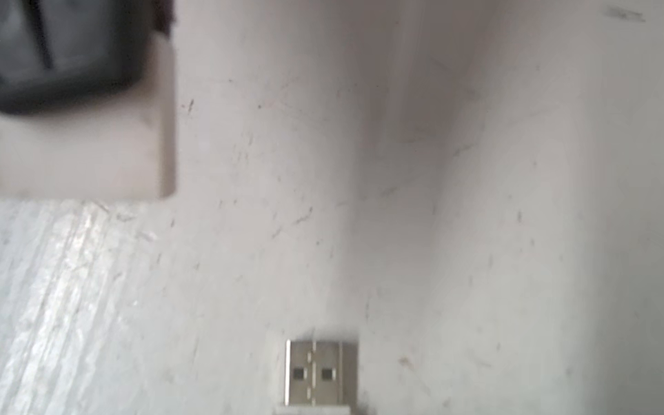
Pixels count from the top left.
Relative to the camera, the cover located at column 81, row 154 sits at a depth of 2 in.
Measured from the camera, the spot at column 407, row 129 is 5 in away.
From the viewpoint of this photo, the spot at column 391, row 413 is 4 in away.
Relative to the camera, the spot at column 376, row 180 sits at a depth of 4 in.
